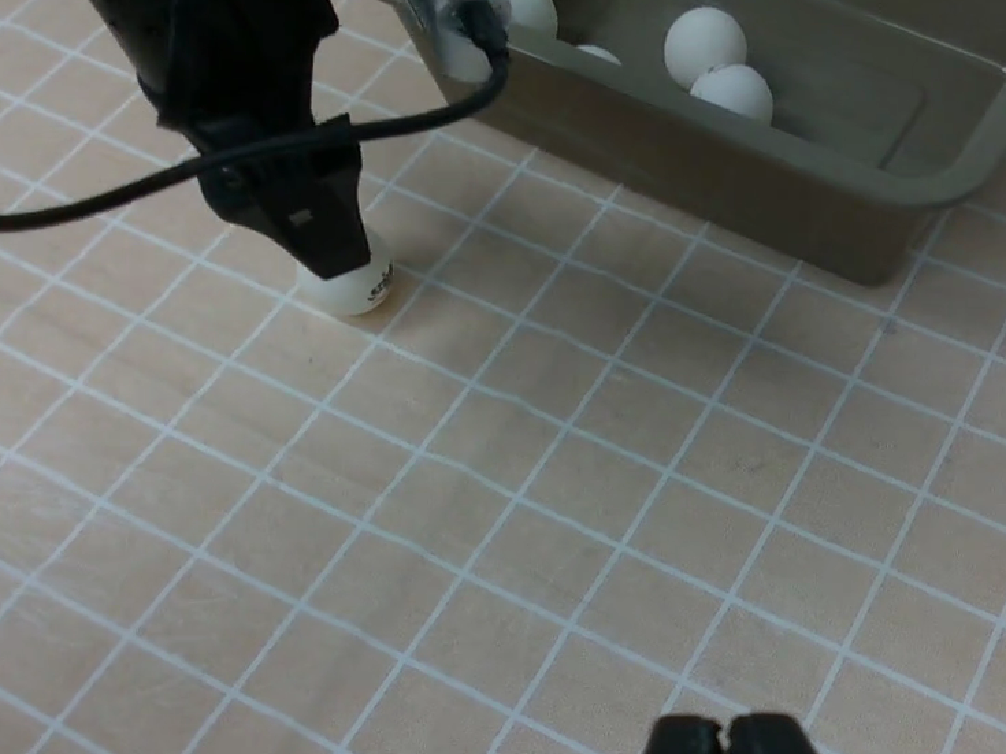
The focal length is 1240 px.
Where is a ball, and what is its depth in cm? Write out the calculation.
Pixel: (702, 43)
Edge pixels: (665, 61), (738, 25)
Size in the image = √((738 − 665)² + (61 − 25)²) = 81 px
Physical size ≈ 3.9 cm
Depth = focal length × physical size / size in the image = 1240 × 3.9 / 81 = 59.7 cm
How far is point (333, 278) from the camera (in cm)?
49.9
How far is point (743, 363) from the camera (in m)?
0.538
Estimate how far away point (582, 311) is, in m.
0.552
